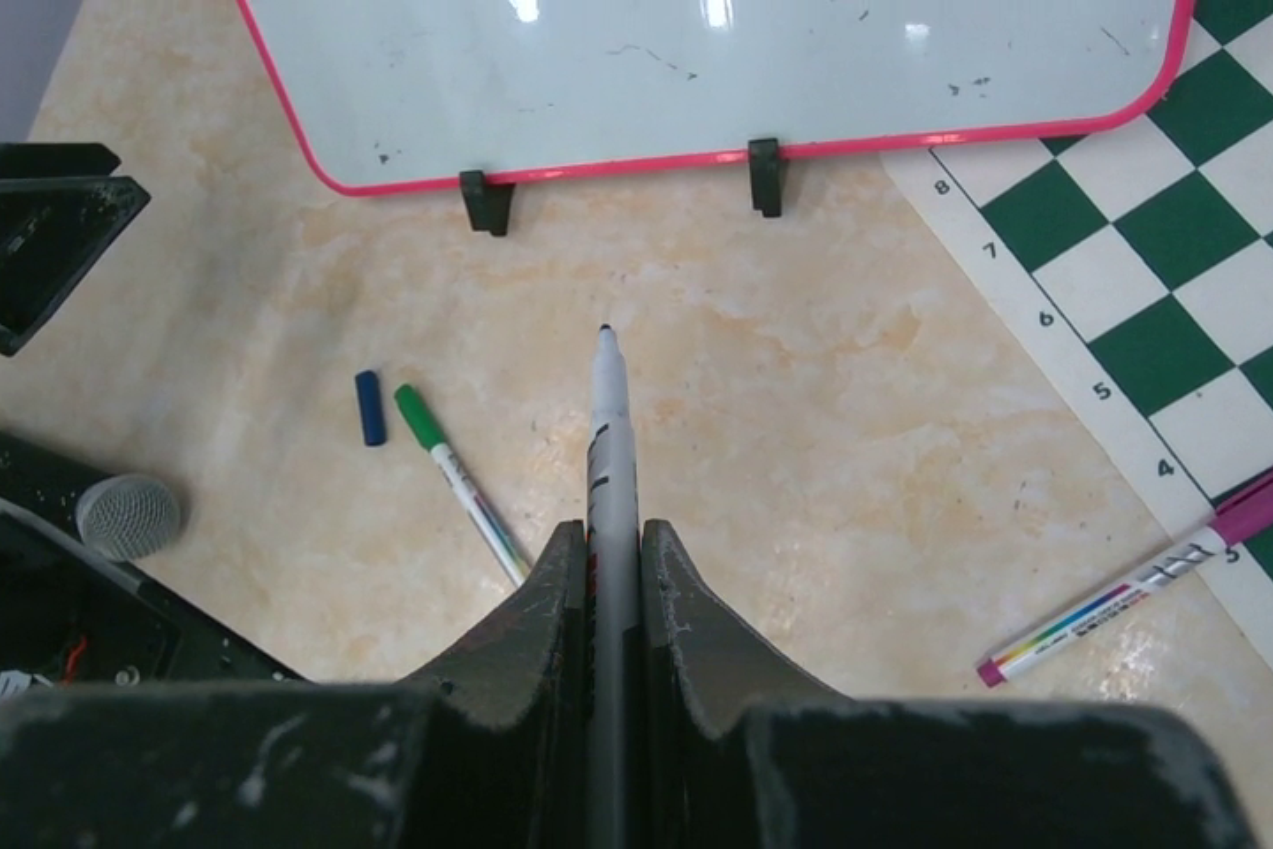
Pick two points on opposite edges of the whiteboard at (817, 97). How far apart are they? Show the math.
Real size ~ 41.5 cm
Endpoints: (280, 97), (1158, 97)
Apparent size = 1158 - 280 = 878 px
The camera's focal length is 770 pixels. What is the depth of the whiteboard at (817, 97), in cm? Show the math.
Distance from the camera = focal length * real size / apparent size = 770 * 41.5 / 878 = 36.4 cm
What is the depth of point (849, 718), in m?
0.032
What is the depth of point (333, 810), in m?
0.030
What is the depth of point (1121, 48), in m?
0.279
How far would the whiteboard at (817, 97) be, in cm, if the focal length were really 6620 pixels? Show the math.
Distance from the camera = focal length * real size / apparent size = 6620 * 41.5 / 878 = 312.9 cm
